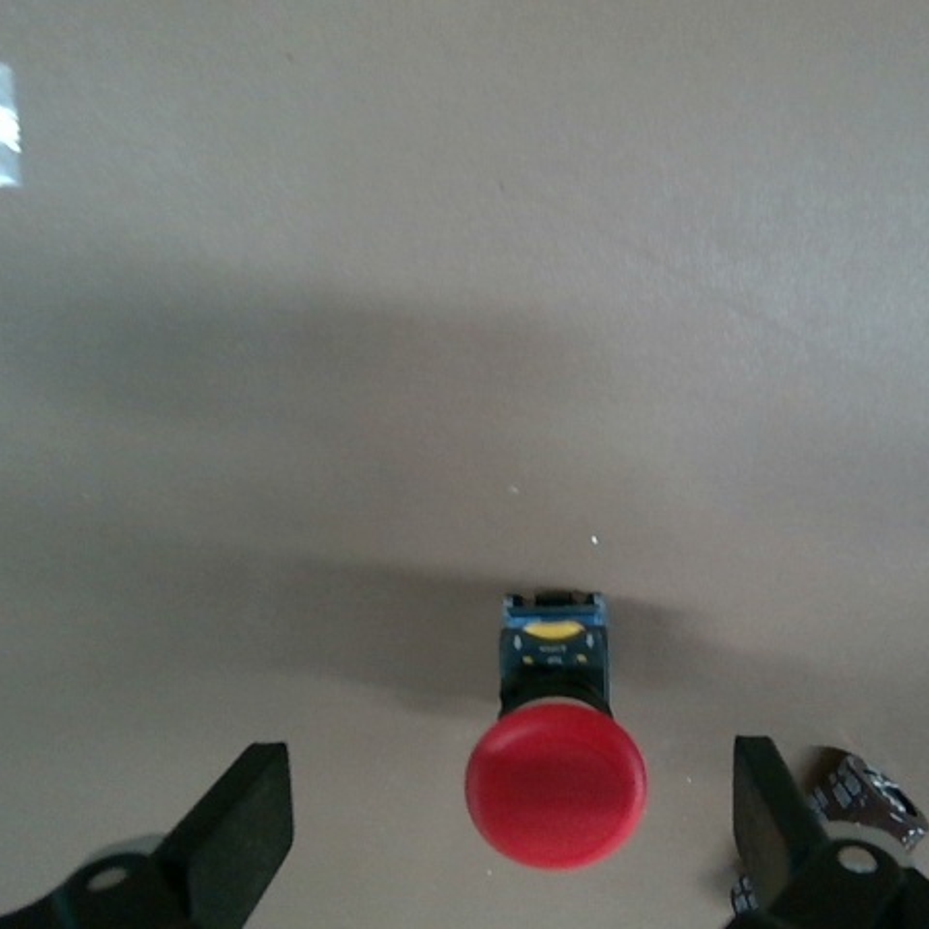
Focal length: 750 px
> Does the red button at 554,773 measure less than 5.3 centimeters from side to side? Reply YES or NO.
YES.
